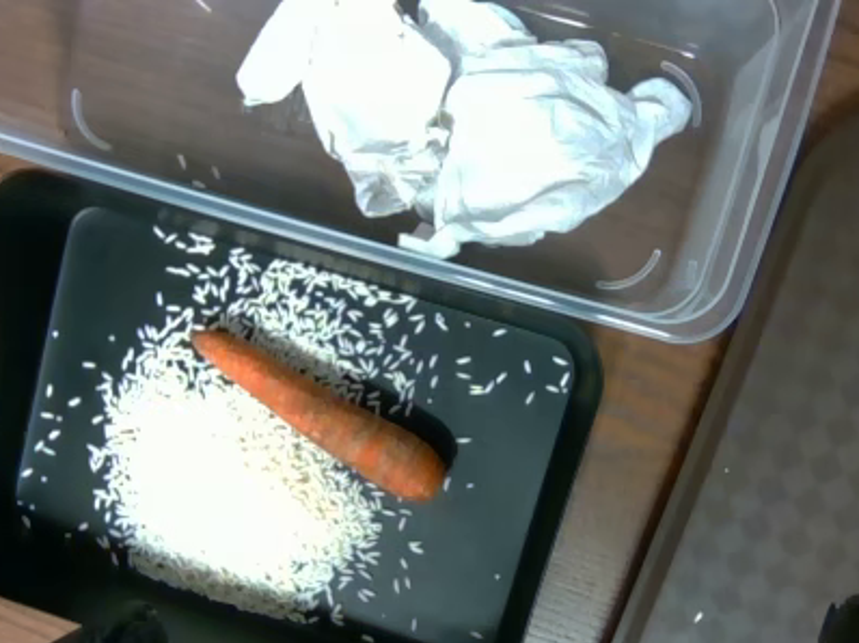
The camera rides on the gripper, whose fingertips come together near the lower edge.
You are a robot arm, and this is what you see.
[request] My fingers vs the black tray @ (70,257): how far apart, left to right? Use a full sentence.
[reply] Laterally, the black tray @ (70,257) lies away from the gripper tips by 0.20 m left.
[request] distance from fingertips to the carrot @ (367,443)? Tell me briefly.
[reply] Straight-line range from the fingertips to the carrot: 0.21 m.
[request] Give the along-axis distance from the fingertip plane to the black tray @ (70,257). Use a full sentence.
[reply] The axial distance from the jaws to the black tray @ (70,257) is 0.26 m.
